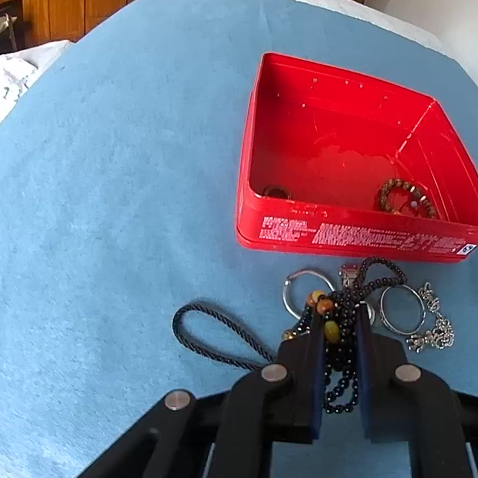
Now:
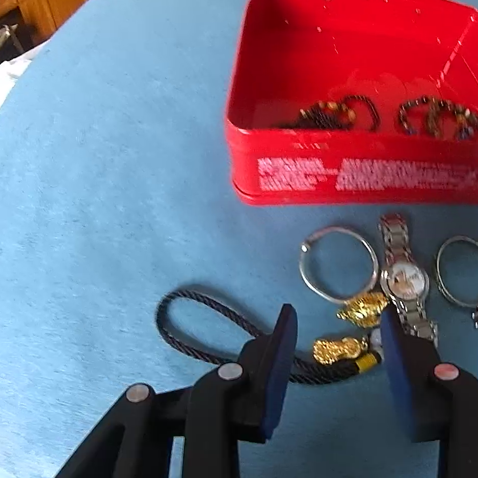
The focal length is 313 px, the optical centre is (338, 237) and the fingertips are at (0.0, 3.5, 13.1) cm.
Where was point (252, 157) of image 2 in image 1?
[260, 215]
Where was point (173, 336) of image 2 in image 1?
[187, 339]
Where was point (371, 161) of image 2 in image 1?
[340, 226]
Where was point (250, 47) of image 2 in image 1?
[256, 121]
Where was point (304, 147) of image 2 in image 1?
[298, 212]
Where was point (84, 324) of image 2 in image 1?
[105, 323]
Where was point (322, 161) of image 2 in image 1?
[307, 223]
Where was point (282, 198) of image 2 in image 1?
[272, 245]
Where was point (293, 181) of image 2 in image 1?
[283, 234]
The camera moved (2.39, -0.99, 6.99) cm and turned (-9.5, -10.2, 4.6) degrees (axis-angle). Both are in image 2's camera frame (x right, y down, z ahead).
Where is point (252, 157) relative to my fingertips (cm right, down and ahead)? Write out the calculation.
Match in image 1: (260, 215)
Lens distortion: small
Corrected for the turn = (260, 215) rotated by (9.5, 10.2, -4.6) degrees = (313, 167)
Shift in x = 313 - 252 = 61 px
Pixels from centre = 313 - 338 = -25 px
Depth = (focal length * move right - pixels from centre * move ahead) / shift = (313 * 2.39 - (-25) * 6.99) / 61 = (748.07 - (-174.75)) / 61 = 922.82 / 61 = 15.1 cm
Right of the camera ≈ -4.4 cm
Down from the camera ≈ -4.1 cm
Offset = (right, down, depth) - fingertips = (-4.4, -4.1, 15.1) - (0.0, 3.5, 13.1) = (-4.4, -7.6, 2.0) cm
Between the fingers? no
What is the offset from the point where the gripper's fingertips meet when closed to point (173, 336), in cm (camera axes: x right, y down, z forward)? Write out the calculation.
Match in image 1: (187, 339)
Lens distortion: large, but it mostly cancels out here
Corrected for the turn = (187, 339) rotated by (9.5, 10.2, -4.6) degrees = (261, 288)
Shift in x = 261 - 173 = 88 px
Pixels from centre = 261 - 338 = -77 px
Depth = (focal length * move right - pixels from centre * move ahead) / shift = (313 * 2.39 - (-77) * 6.99) / 88 = (748.07 - (-538.23)) / 88 = 1286.3 / 88 = 14.6 cm
Right of the camera ≈ -8.9 cm
Down from the camera ≈ 5.4 cm
Offset = (right, down, depth) - fingertips = (-8.9, 5.4, 14.6) - (0.0, 3.5, 13.1) = (-8.9, 1.9, 1.5) cm
Between the fingers? no
